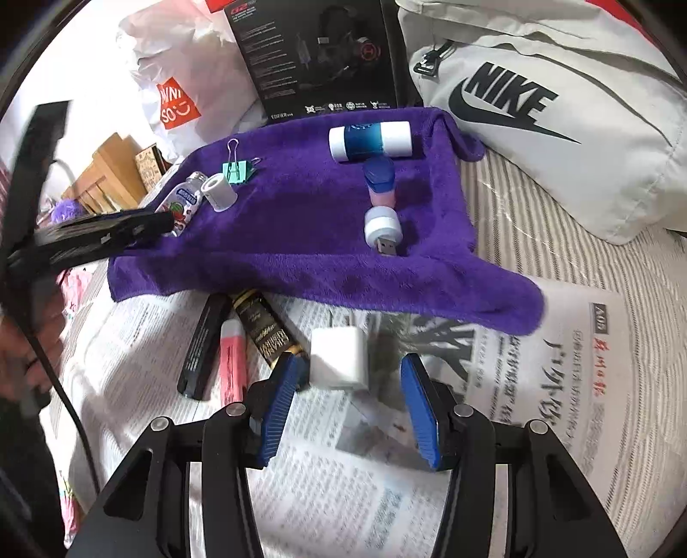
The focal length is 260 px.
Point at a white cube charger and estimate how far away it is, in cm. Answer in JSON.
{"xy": [338, 359], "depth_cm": 11.0}
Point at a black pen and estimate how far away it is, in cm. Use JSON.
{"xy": [201, 347], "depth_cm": 15.5}
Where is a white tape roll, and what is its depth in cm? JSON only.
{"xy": [218, 191], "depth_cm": 22.3}
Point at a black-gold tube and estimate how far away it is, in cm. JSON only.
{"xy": [264, 332], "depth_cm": 15.2}
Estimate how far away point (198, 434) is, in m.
0.063
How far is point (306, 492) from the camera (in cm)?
10.7
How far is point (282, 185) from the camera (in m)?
0.235
